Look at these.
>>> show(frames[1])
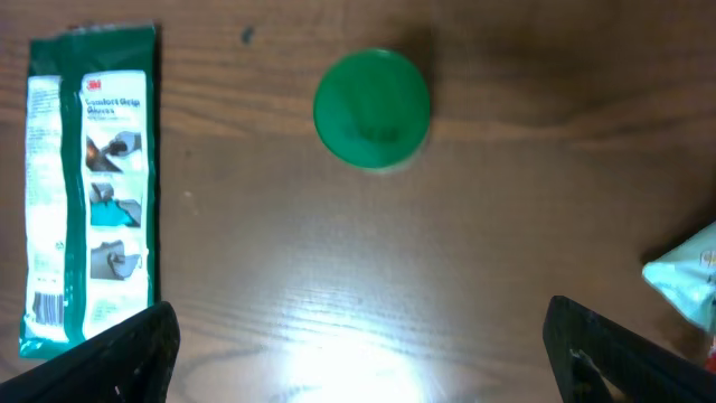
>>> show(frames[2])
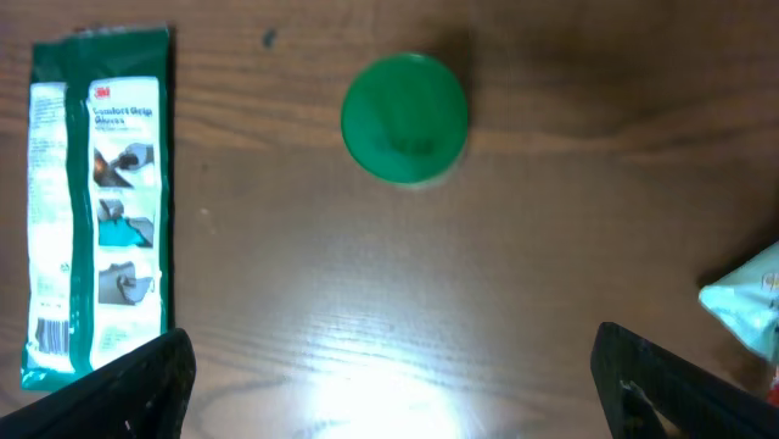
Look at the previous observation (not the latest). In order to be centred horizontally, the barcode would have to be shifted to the right.
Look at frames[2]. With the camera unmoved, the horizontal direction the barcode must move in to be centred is right.
